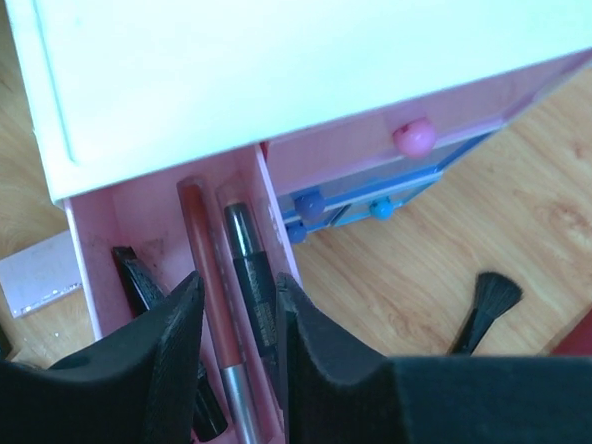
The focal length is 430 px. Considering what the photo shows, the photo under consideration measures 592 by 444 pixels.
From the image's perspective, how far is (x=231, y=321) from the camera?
0.205 meters

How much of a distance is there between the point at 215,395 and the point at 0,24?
0.434 m

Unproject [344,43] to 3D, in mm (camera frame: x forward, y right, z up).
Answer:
(167, 18, 68)

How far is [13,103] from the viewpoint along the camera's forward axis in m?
0.389

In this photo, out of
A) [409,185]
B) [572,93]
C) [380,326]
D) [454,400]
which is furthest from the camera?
[572,93]

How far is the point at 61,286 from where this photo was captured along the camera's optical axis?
13.66 inches

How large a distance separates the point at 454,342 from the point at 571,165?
8.45 inches

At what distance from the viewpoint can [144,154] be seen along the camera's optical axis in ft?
0.478

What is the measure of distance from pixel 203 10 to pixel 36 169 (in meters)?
0.297

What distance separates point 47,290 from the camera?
0.345 m

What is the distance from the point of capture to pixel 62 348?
34.1cm

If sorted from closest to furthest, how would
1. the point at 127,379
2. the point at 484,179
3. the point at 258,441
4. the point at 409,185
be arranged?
1. the point at 127,379
2. the point at 258,441
3. the point at 409,185
4. the point at 484,179

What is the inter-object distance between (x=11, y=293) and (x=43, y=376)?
14.68 inches

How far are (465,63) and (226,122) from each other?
94 millimetres

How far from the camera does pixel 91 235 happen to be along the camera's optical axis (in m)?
0.158

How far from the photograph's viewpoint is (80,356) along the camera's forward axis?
0.074 m

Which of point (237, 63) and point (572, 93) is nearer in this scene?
point (237, 63)

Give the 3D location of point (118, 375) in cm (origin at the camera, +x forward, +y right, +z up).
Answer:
(5.8, -2.5, -2.2)

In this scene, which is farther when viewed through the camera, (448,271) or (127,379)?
(448,271)

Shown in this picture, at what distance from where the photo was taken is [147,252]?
21.2 cm

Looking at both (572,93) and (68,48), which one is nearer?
(68,48)

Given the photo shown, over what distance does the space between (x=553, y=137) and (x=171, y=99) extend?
42.3 centimetres

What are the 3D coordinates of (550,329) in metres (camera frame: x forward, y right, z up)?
(0.402, 0.227, -0.096)
